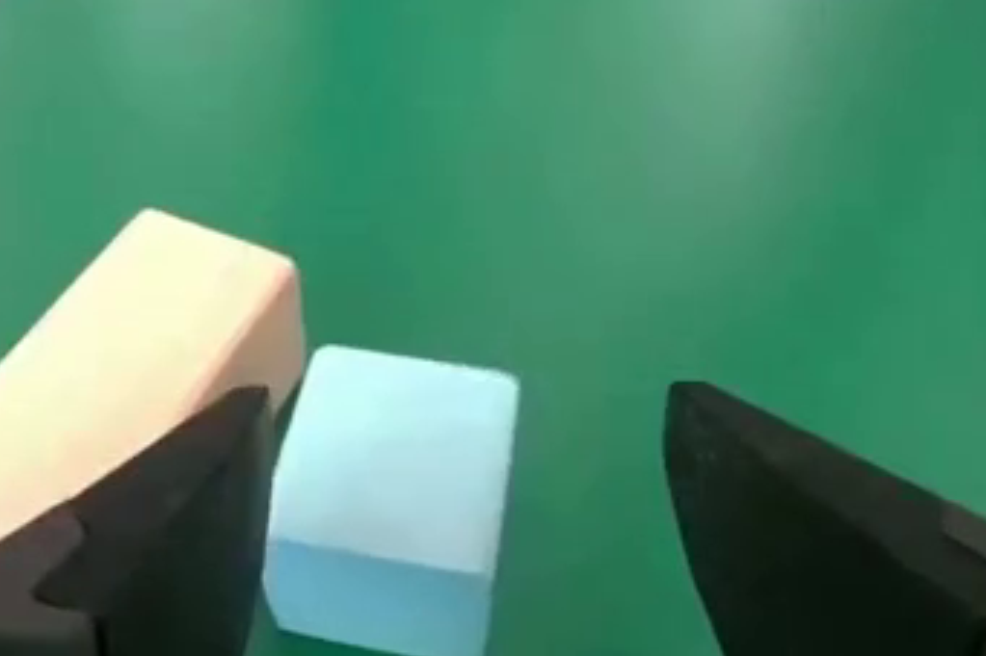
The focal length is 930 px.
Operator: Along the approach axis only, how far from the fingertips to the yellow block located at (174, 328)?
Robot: That'd be 2.8 centimeters.
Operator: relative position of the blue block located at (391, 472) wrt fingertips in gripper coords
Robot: The fingertips need to go 0.8 centimeters left, 1.0 centimeters down and 0.5 centimeters forward.
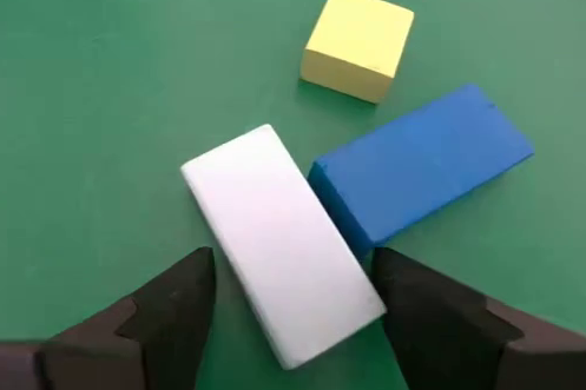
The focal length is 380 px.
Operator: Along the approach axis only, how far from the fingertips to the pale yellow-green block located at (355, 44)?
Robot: That'd be 2.5 centimeters.
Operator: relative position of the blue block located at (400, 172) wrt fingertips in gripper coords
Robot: The fingertips need to go 2.7 centimeters right, 2.8 centimeters up and 0.2 centimeters back.
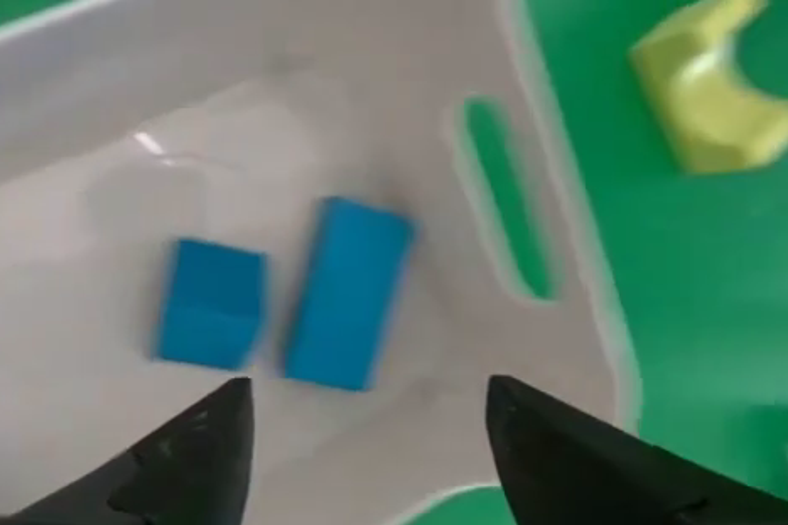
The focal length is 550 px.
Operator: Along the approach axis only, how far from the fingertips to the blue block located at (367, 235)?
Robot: That'd be 7.6 centimeters.
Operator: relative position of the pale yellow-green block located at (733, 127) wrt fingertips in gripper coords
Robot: The fingertips need to go 15.3 centimeters right, 5.0 centimeters up and 13.0 centimeters forward.
